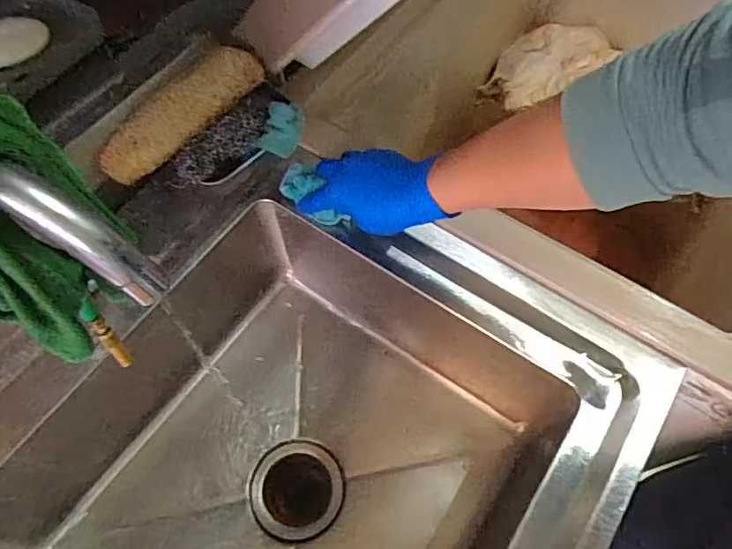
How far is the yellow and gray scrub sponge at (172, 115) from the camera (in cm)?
51.0
